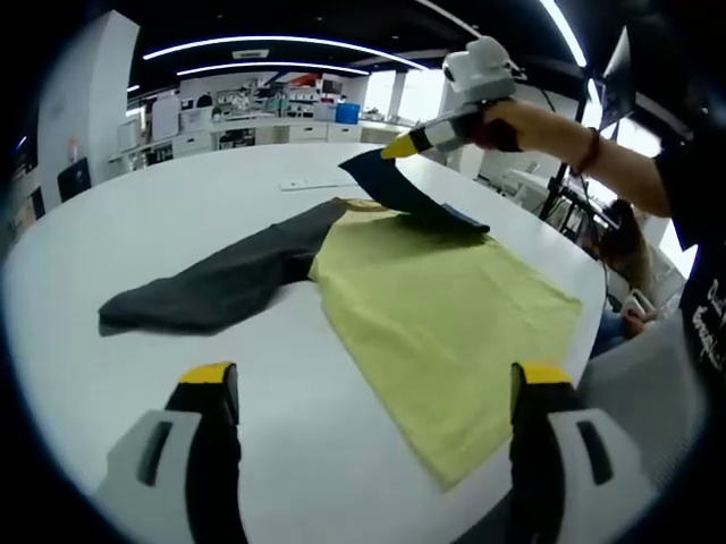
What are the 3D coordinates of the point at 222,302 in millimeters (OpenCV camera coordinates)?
(-153, 37, 209)

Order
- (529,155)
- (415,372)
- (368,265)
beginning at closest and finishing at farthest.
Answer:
(415,372) → (368,265) → (529,155)

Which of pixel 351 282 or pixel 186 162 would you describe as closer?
pixel 351 282

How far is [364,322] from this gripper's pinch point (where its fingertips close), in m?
0.103

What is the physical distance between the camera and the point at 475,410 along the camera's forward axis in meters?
0.163

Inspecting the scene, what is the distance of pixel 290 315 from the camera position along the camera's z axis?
0.220 metres

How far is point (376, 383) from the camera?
17.8 cm

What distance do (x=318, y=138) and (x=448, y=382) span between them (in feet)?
8.250

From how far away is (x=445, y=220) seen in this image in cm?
41.9

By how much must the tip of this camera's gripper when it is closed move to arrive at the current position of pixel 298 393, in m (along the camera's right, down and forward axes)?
(-0.054, 0.048, 0.035)

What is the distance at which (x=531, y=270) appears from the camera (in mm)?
365

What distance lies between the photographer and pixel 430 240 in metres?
0.376

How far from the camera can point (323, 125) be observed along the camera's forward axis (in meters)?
2.117

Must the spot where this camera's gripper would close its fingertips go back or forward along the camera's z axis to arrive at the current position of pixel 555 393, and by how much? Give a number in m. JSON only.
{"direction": "back", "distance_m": 0.061}

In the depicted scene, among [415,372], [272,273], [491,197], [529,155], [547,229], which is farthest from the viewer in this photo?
[529,155]

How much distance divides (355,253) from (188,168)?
710 millimetres

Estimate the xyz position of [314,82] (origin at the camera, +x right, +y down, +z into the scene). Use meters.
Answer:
(-1.657, -5.281, 5.240)

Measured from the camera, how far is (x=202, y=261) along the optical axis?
25.3 cm

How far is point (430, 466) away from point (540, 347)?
0.198 metres

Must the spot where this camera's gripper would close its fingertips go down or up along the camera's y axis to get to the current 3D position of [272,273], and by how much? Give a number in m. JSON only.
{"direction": "up", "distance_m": 0.042}

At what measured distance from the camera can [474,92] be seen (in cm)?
18.5

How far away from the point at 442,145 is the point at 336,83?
18.943 feet

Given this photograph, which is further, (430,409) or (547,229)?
(547,229)

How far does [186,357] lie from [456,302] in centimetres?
29.4

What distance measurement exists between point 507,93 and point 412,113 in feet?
21.384

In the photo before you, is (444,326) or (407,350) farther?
(444,326)

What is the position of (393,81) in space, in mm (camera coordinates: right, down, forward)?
(590, -5305, 5350)
